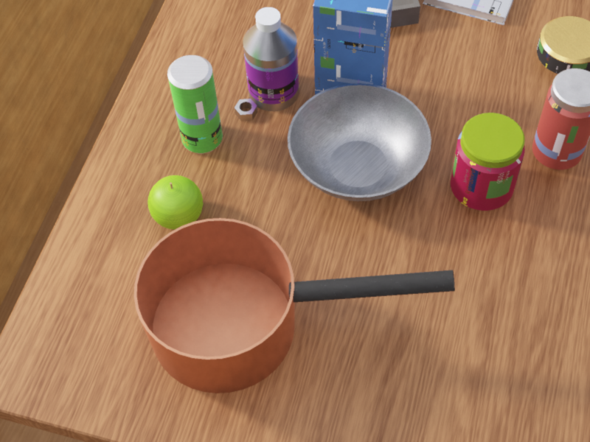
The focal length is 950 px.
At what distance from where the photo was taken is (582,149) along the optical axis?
115.9cm

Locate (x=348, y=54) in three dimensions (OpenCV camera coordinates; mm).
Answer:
(66, -205, 1175)

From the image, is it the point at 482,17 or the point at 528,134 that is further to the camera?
the point at 482,17

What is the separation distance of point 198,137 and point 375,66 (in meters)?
0.237

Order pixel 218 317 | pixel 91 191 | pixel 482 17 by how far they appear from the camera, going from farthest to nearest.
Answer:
pixel 482 17
pixel 91 191
pixel 218 317

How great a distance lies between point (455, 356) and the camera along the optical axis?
105.9 cm

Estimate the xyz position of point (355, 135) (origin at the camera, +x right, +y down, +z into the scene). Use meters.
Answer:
(0.078, -0.110, 1.222)

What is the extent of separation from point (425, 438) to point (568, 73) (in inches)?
17.79

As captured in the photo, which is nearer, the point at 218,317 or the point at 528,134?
the point at 218,317

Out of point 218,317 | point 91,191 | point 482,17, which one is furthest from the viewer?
point 482,17

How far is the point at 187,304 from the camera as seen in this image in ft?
3.609

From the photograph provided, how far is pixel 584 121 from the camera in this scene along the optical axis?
3.622ft

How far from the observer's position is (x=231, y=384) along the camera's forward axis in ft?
3.370

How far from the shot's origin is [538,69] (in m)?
1.279

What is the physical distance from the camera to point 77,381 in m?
1.057

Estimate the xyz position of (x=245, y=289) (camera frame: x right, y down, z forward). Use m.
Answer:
(-0.058, 0.080, 1.108)

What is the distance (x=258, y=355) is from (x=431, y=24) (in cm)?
58.2

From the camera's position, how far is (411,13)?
1.313 m

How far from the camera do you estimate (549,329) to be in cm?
107.2

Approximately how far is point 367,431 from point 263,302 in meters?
0.192

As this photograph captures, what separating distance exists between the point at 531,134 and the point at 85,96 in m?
1.055

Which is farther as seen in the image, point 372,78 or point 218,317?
point 372,78

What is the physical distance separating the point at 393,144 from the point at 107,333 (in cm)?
42.5
